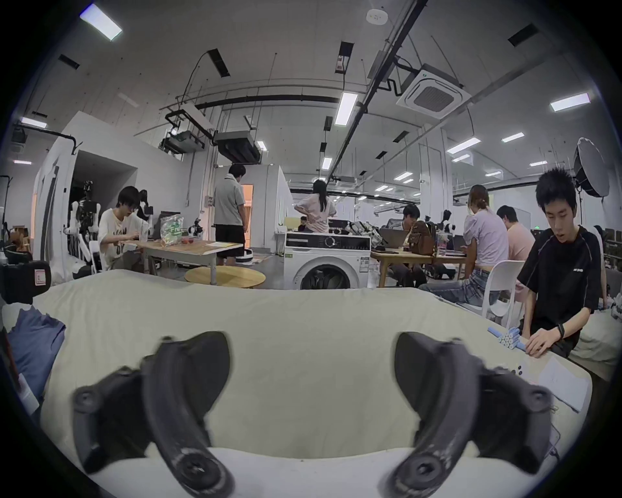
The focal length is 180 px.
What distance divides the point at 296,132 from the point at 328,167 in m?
2.055

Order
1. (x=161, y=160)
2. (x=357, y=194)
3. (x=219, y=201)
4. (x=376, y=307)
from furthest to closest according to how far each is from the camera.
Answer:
1. (x=357, y=194)
2. (x=161, y=160)
3. (x=219, y=201)
4. (x=376, y=307)

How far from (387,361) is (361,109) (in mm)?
4412

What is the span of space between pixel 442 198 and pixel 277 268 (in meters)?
5.844

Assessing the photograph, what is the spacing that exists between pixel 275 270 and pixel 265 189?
325.0cm

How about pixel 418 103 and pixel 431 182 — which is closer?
pixel 418 103

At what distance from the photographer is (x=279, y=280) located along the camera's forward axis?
317.3 centimetres

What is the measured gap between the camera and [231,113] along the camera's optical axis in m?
5.038

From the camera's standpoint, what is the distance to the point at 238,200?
7.095ft

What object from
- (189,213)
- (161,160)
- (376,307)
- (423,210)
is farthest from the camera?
(423,210)

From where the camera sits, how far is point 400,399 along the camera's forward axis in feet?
0.766

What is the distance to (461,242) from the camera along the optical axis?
5.122 ft

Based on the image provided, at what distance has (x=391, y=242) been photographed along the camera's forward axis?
1.567 meters

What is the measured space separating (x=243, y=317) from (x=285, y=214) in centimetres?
704.8

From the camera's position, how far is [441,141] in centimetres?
496.9

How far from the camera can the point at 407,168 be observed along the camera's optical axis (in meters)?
6.513

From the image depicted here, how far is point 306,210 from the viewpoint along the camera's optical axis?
2475 mm

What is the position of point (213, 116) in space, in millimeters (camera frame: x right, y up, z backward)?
(-3228, 4374, -4486)

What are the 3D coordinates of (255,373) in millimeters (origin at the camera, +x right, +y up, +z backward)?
(-112, -249, -307)

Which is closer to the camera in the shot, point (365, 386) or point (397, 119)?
point (365, 386)

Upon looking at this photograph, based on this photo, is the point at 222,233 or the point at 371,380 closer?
the point at 371,380

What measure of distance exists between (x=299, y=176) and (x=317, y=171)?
82.8 cm

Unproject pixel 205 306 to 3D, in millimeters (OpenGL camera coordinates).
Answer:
(-388, -211, -589)
